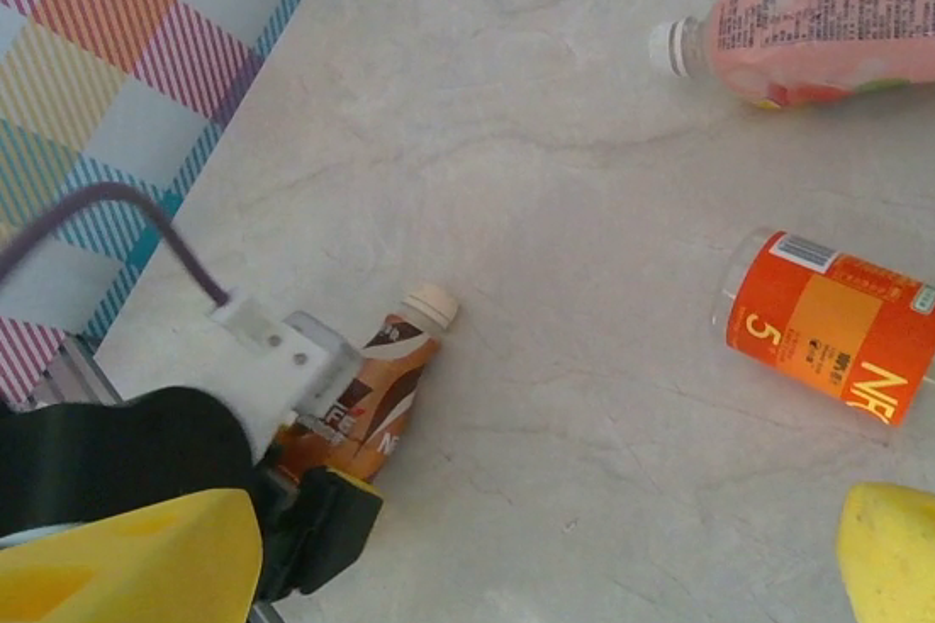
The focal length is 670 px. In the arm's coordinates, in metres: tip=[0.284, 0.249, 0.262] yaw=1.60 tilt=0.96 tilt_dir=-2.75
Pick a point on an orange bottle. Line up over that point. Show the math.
Orange bottle: at (840, 328)
Going straight down, the gripper lands at: (803, 548)
Gap right in the picture: about 0.035 m
Gap up in the picture: about 0.078 m
Picture right, in the arm's axes = (cos(yaw), sin(yaw)) = (cos(1.60), sin(1.60)) = (-0.029, 1.000)
Picture up, in the arm's axes = (-sin(yaw), cos(yaw)) = (-1.000, -0.029)
Move = gap right * picture right + gap up * picture up = 0.035 * (-0.029, 1.000) + 0.078 * (-1.000, -0.029) = (-0.079, 0.033) m
Goal = tip + move = (0.284, 0.249) + (-0.079, 0.033) = (0.205, 0.282) m
Distance to move = sqrt((-0.079)^2 + 0.033^2) = 0.086 m
Lined up before the move (within 0.02 m)? 0.086 >= 0.02, so no
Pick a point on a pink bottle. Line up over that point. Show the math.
Pink bottle: at (881, 14)
Going straight down, the gripper lands at: (803, 548)
Gap right in the picture: about 0.078 m
Gap up in the picture: about 0.216 m
Picture right, in the arm's axes = (cos(yaw), sin(yaw)) = (cos(1.60), sin(1.60)) = (-0.029, 1.000)
Picture up, in the arm's axes = (-sin(yaw), cos(yaw)) = (-1.000, -0.029)
Move = gap right * picture right + gap up * picture up = 0.078 * (-0.029, 1.000) + 0.216 * (-1.000, -0.029) = (-0.218, 0.072) m
Goal = tip + move = (0.284, 0.249) + (-0.218, 0.072) = (0.066, 0.321) m
Distance to move = sqrt((-0.218)^2 + 0.072^2) = 0.230 m
Lined up before the move (within 0.02 m)? 0.230 >= 0.02, so no
